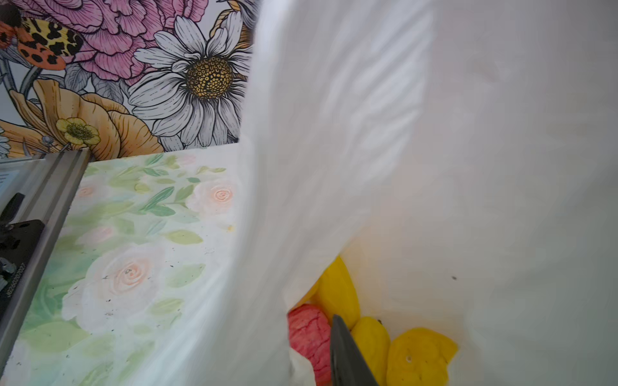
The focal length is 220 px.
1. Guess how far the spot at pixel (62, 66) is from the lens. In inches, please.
Maybe 15.2 inches.
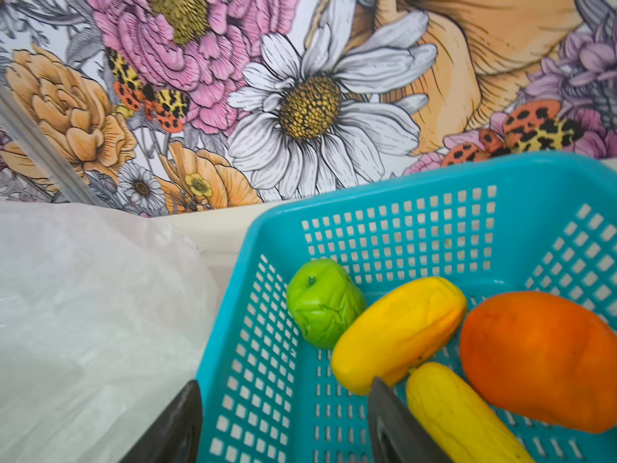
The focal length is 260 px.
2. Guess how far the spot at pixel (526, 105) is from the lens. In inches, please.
Maybe 14.1 inches.
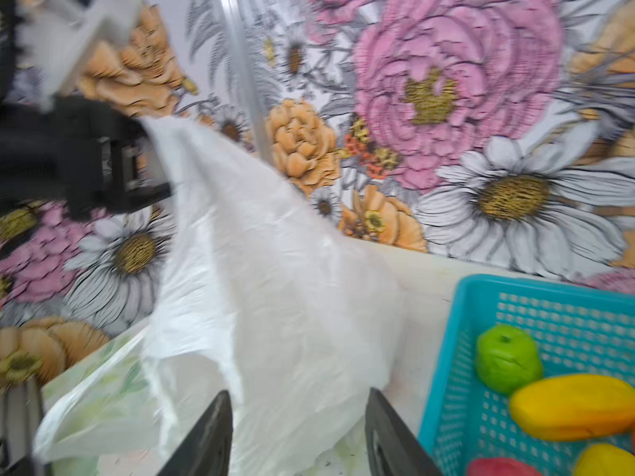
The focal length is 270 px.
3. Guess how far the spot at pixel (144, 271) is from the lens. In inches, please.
Maybe 25.2 inches.
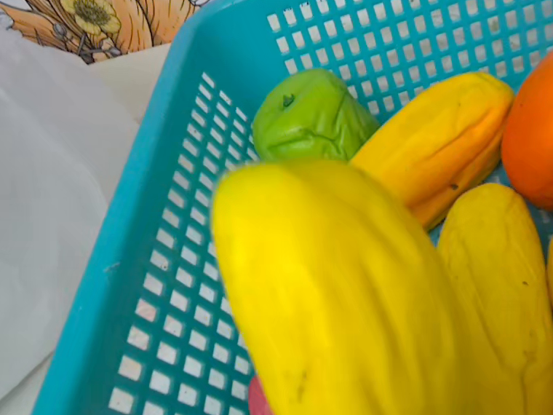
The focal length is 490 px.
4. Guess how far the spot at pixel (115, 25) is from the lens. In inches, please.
Maybe 24.2 inches.
